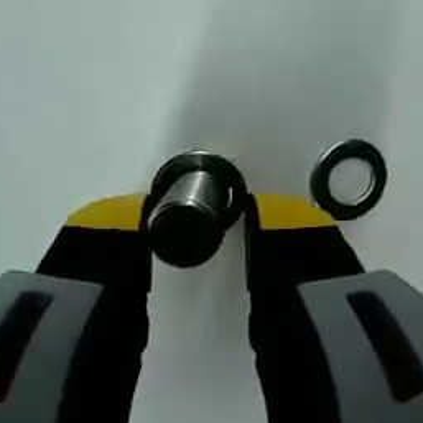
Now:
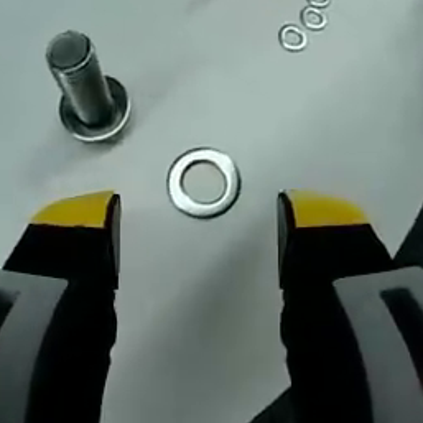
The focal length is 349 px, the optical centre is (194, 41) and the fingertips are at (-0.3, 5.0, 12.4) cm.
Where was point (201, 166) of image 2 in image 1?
[345, 162]
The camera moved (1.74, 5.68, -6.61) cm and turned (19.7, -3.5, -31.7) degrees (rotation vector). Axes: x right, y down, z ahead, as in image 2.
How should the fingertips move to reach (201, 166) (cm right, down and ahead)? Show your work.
Match in image 1: (345, 162)
Lens distortion: noticeable, but triangulation still works here
With the camera's turn undone = (345, 162) rotated by (-19.7, 3.5, 31.7) degrees = (262, 416)
Disparity in y = 416 - 166 = 250 px
Pixels from centre = 416 - 41 = 375 px
Depth = (focal length * move down - pixels from centre * move ahead) / disparity = (349 * 5.68 - 375 * (-6.61)) / 250 = (1982.32 - (-2478.75)) / 250 = 4461.07 / 250 = 17.8 cm
Right of the camera: about 0.4 cm
Down from the camera: about 6.7 cm
From the fingertips = (right, down, depth) - fingertips = (0.4, 6.7, 17.8) - (-0.3, 5.0, 12.4) = (0.7, 1.7, 5.4) cm
Would closing now pinch that exact spot? no
